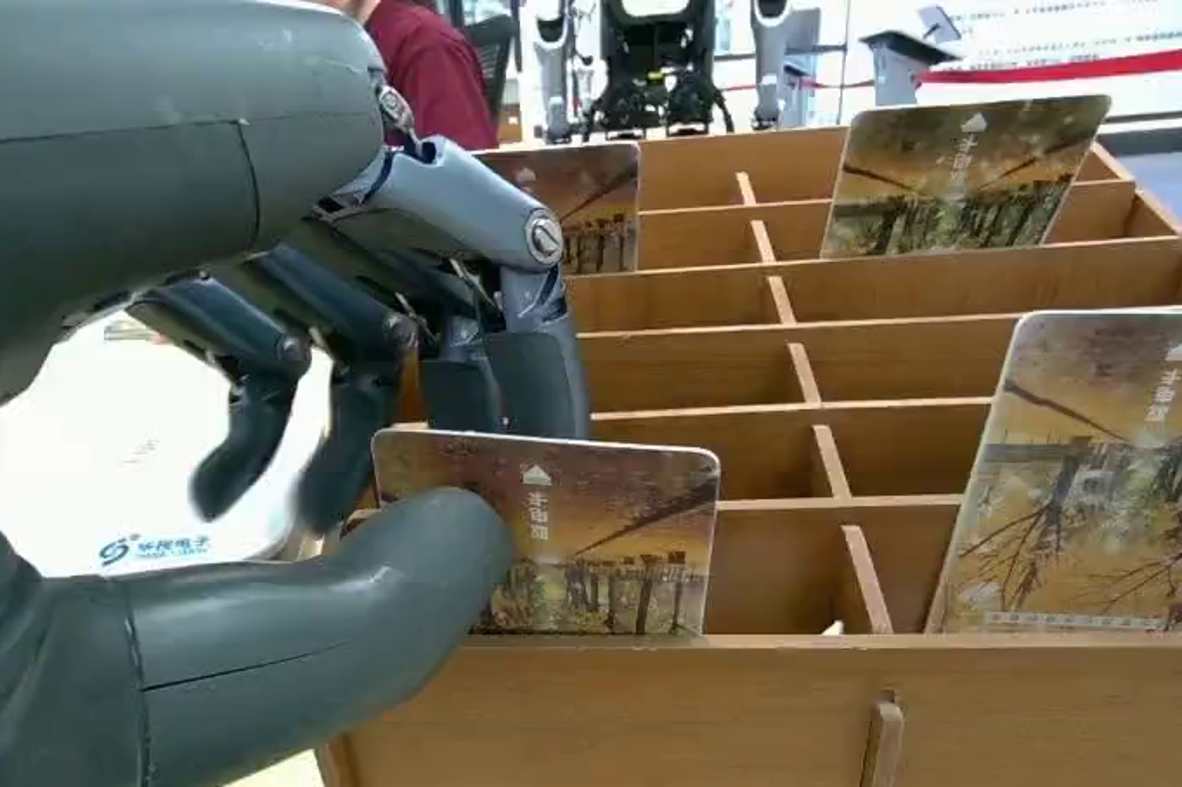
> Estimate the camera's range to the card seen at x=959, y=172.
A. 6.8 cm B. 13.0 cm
B
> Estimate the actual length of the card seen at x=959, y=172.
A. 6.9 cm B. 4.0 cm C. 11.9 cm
B
